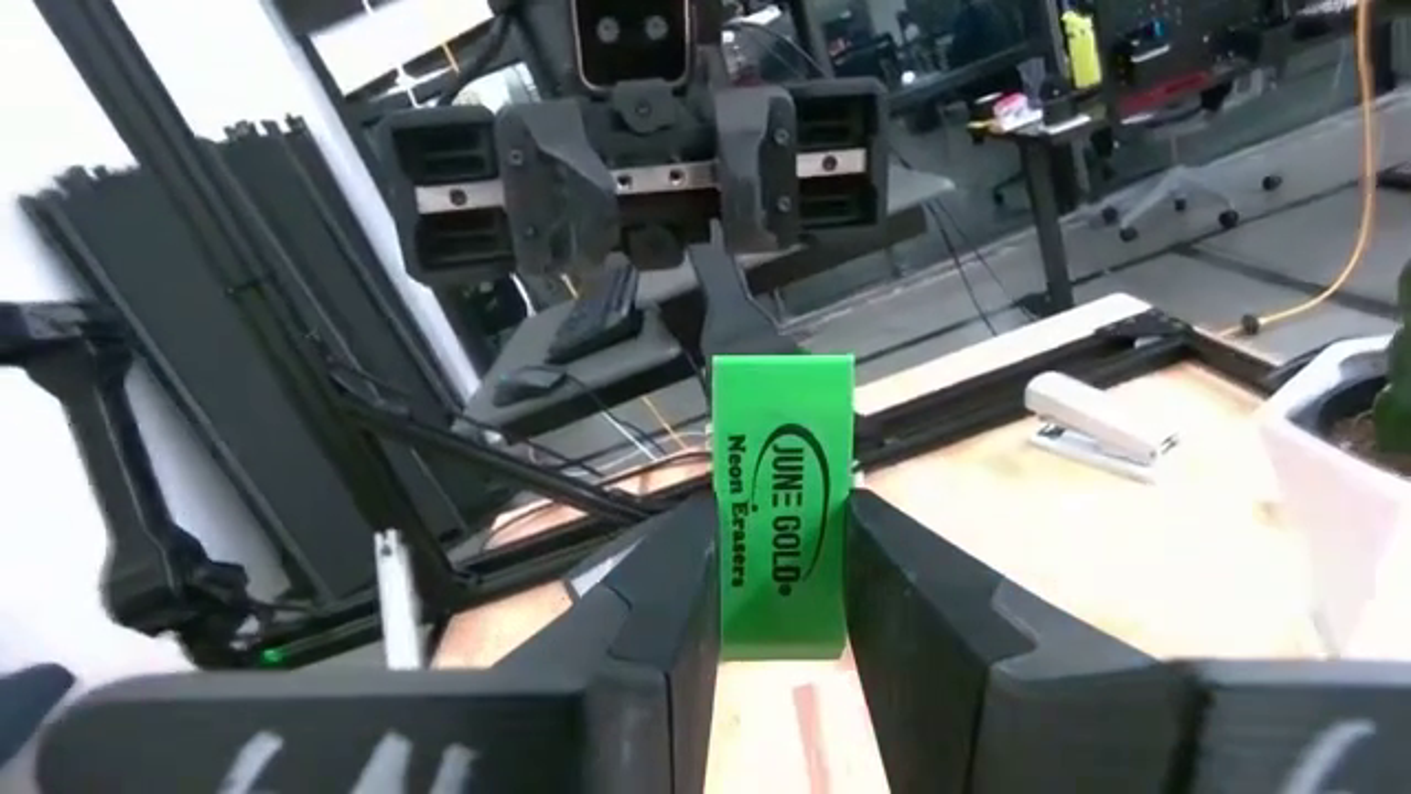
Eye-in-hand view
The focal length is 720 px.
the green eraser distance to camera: 103 millimetres
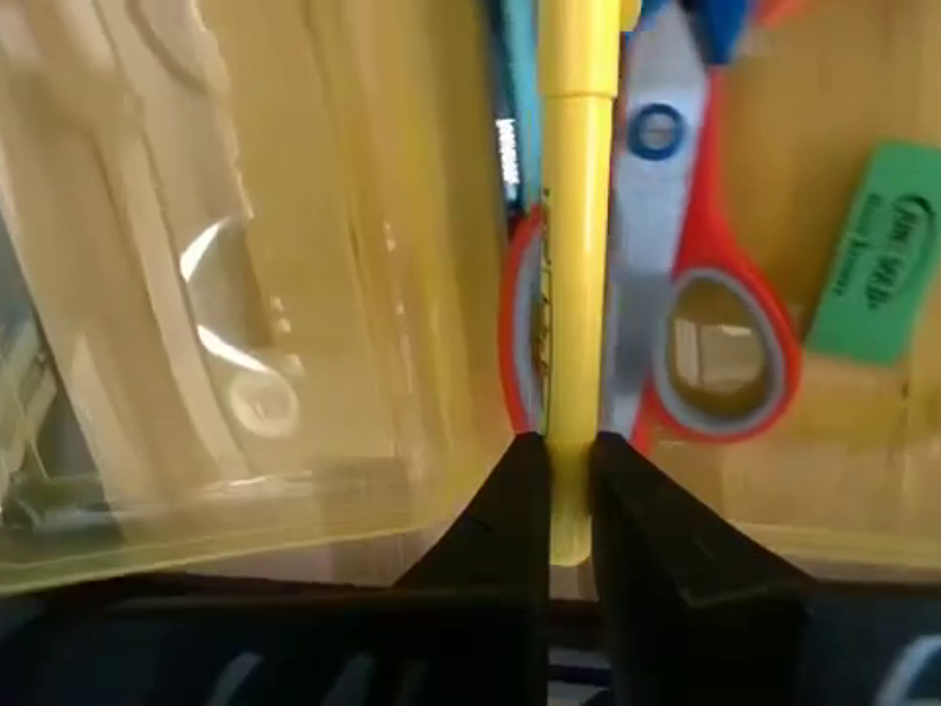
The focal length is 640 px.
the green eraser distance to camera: 131 millimetres
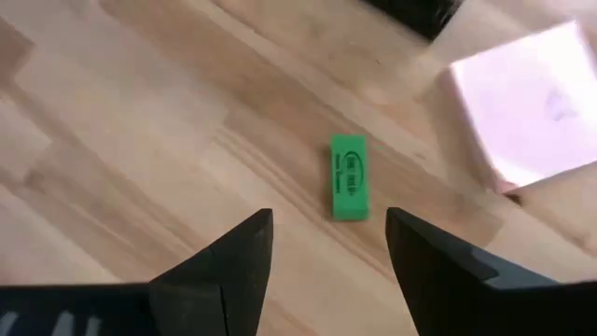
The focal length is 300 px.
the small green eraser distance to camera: 170 millimetres
